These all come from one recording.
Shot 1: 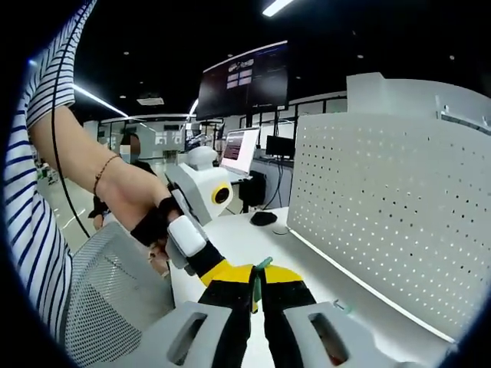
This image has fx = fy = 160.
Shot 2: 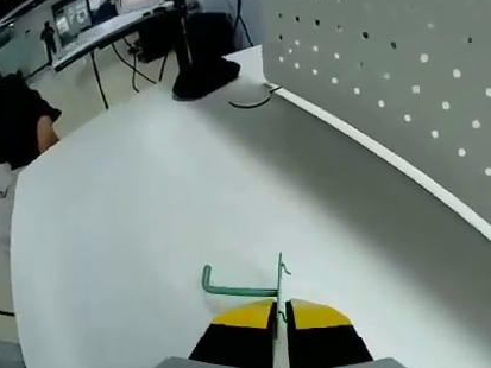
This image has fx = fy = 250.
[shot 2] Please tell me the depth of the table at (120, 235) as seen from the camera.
approximately 0.19 m
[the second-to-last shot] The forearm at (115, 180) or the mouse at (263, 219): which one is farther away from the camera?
the mouse
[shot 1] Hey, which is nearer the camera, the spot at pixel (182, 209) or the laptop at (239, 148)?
the spot at pixel (182, 209)
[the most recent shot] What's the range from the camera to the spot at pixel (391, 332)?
approximately 0.11 m
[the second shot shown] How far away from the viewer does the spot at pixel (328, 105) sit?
approximately 0.23 m
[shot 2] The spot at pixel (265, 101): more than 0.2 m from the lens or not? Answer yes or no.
yes
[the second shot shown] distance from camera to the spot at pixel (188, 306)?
approximately 0.14 m
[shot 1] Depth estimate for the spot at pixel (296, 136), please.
approximately 0.47 m
